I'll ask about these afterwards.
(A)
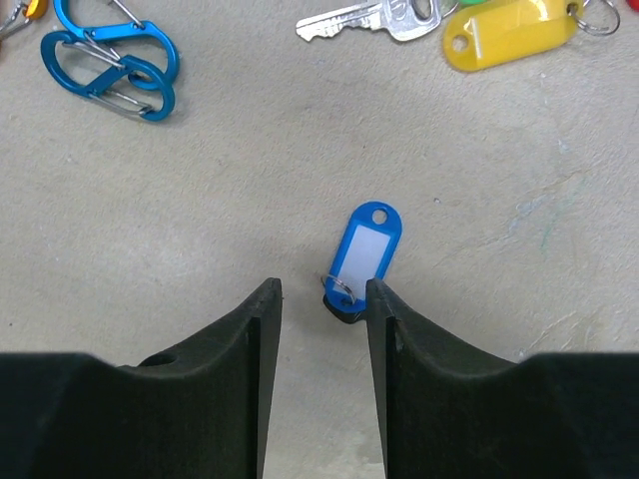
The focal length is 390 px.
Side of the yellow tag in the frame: right.
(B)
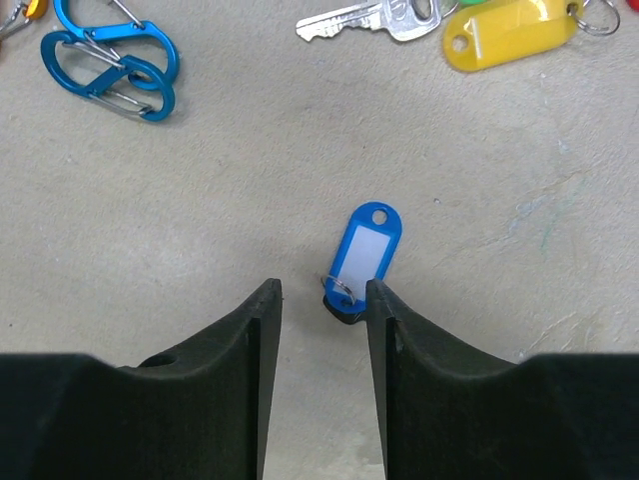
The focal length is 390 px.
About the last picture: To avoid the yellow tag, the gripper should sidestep left.
